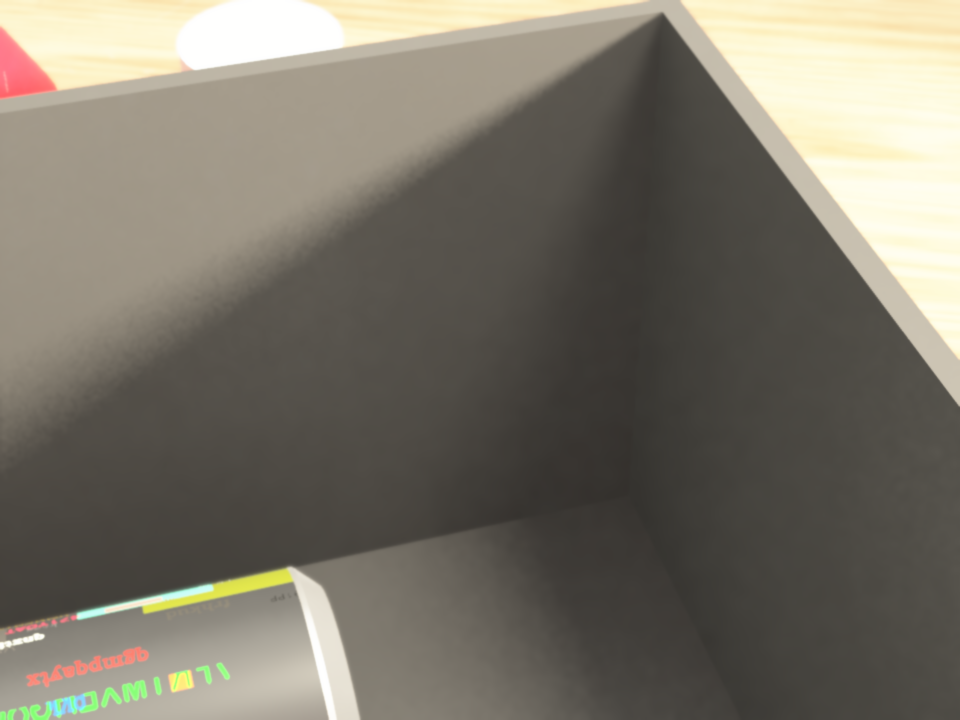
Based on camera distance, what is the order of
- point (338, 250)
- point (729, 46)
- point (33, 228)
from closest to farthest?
point (33, 228) → point (338, 250) → point (729, 46)

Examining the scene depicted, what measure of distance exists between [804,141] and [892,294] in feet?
0.830

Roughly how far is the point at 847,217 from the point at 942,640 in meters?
0.061

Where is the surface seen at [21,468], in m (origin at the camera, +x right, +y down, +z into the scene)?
(-0.085, 0.020, 0.319)

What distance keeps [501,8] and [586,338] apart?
22.7 centimetres

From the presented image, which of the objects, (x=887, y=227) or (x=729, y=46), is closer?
(x=887, y=227)

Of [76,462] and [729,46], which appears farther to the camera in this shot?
[729,46]

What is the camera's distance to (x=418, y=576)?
1.162ft

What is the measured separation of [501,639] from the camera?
34.1 centimetres

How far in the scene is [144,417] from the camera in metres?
0.320

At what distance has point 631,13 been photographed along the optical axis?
29.5 cm

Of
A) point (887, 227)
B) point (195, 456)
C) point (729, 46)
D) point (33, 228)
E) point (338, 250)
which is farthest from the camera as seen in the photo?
point (729, 46)

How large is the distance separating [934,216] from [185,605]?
253mm

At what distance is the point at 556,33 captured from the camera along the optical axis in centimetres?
29.2

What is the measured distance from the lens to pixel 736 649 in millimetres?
321

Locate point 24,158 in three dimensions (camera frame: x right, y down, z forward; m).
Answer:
(-0.074, -0.033, 0.278)

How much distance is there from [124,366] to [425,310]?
0.056 meters

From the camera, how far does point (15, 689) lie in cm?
26.6

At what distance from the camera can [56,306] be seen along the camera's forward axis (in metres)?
0.298

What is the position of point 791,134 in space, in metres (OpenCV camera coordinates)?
(0.087, -0.063, 0.484)

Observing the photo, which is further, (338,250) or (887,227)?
(887,227)

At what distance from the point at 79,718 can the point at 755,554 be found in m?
0.118

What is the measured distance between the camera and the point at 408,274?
0.316m
